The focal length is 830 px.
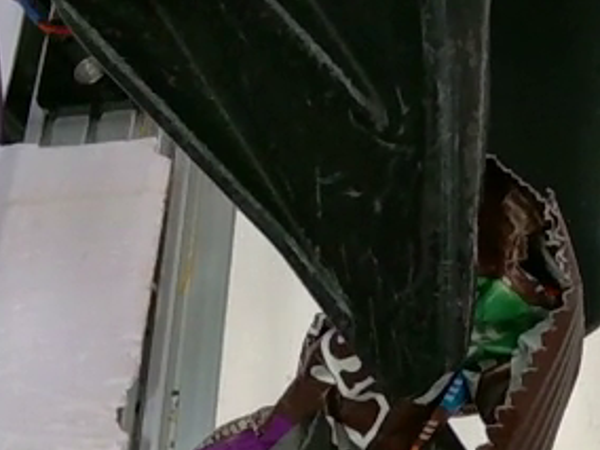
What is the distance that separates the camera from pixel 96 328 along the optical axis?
0.448 meters

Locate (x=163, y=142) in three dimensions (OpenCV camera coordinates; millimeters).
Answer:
(-77, -46, 503)

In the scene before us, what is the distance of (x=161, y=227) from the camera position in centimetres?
47.1

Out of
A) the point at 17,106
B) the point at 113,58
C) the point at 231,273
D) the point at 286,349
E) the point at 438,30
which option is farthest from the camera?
the point at 17,106

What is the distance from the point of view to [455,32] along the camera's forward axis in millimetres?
99

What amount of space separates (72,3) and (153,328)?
1.107 ft

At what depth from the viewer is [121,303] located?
0.452m

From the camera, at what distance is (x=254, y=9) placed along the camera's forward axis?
0.117 metres

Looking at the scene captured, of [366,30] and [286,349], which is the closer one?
[366,30]

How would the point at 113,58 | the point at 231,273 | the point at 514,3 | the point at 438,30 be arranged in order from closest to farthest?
the point at 438,30 < the point at 113,58 < the point at 514,3 < the point at 231,273

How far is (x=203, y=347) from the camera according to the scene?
430 millimetres

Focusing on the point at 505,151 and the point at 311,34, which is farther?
the point at 505,151

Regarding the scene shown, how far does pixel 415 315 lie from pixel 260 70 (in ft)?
0.130

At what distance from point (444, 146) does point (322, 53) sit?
22 millimetres

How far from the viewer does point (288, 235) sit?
115mm

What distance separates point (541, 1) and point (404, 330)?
7.0cm

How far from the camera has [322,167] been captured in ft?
0.368

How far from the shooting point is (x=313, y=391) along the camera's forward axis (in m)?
0.130

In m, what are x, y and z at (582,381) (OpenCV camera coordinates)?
(0.130, 0.071, 0.364)

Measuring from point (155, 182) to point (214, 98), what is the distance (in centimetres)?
37.3

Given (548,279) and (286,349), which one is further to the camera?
(286,349)

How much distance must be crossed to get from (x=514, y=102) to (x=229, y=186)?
0.189ft

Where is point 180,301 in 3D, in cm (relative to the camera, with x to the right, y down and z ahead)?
(-6.3, 4.1, 45.2)
